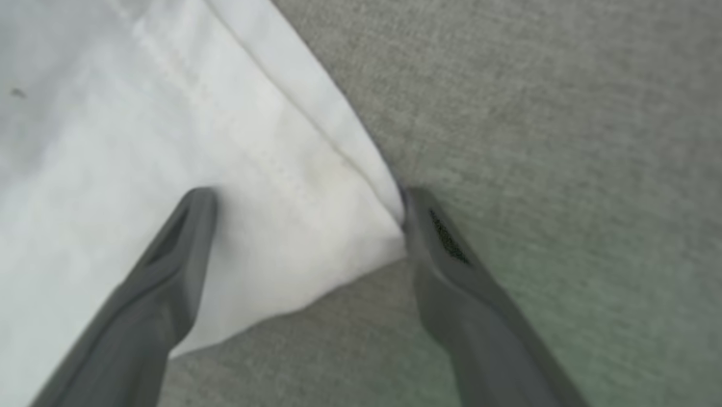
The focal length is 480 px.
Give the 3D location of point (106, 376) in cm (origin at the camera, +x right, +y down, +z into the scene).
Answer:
(-3.5, 2.4, 6.3)

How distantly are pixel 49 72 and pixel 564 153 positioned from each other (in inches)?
4.31

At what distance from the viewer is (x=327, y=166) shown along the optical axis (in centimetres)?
9.4

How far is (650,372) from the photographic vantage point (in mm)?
98

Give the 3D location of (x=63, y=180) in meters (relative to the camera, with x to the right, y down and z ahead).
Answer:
(-0.064, -0.005, 0.093)

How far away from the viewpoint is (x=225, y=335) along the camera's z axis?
0.095 metres

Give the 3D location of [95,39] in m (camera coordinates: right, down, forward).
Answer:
(-0.057, -0.036, 0.093)

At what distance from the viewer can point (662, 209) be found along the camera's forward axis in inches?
3.93

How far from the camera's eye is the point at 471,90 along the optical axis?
100 mm

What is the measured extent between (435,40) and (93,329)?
0.275ft

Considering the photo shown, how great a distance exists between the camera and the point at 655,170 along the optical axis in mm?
100

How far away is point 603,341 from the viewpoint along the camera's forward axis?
0.097 m

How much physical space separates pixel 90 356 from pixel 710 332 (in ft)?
0.364

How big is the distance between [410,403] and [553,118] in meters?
0.064

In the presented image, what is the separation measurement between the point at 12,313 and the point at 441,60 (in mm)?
105

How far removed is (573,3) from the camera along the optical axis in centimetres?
10.2

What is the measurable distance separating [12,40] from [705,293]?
0.150 metres

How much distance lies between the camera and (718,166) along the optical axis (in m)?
0.101
